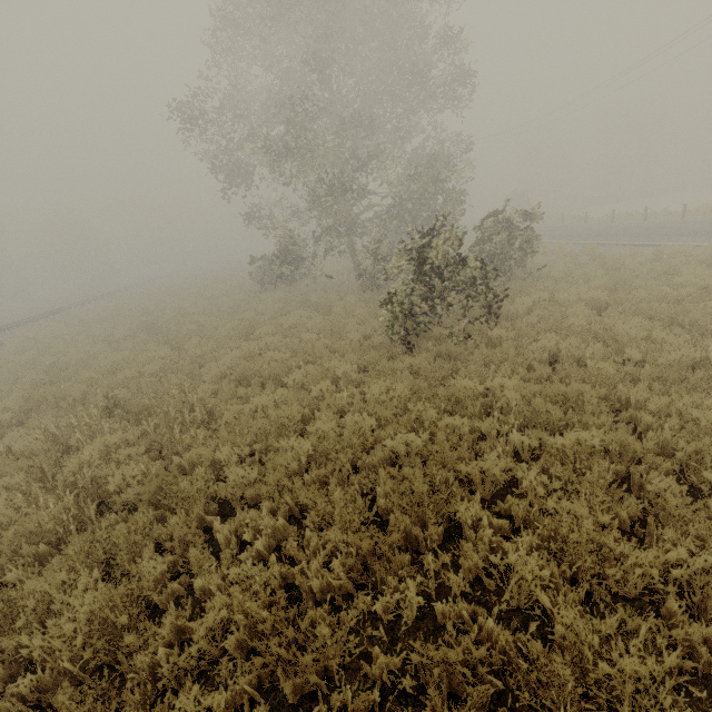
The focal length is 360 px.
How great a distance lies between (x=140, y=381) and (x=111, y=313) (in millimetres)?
17872

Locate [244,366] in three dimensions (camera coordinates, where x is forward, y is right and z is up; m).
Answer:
(9.39, -2.95, -0.28)

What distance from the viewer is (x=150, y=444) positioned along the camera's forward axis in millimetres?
7254

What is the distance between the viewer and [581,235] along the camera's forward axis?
74.2ft

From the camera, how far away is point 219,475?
6.18m

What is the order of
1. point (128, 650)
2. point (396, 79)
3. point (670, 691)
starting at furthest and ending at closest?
point (396, 79) → point (128, 650) → point (670, 691)

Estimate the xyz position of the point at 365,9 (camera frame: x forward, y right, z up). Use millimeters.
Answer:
(17031, 452, 16579)

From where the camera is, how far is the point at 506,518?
14.3 ft

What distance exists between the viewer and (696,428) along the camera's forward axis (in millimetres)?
4922

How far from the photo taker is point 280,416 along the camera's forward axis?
6.71 m

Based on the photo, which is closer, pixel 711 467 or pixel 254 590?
pixel 254 590

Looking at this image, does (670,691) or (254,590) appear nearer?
(670,691)

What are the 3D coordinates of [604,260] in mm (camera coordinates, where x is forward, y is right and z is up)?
(14492, 10122, 3872)

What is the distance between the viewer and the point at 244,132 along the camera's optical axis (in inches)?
741

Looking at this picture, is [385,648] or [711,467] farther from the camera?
[711,467]

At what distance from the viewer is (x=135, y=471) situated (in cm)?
549

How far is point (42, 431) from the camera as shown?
7.68 meters

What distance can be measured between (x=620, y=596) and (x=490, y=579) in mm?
1168

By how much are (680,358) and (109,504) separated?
397 inches

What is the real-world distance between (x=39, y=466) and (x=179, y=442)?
2.23m

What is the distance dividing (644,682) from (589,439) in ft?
8.73

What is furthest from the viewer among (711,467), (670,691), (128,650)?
(711,467)
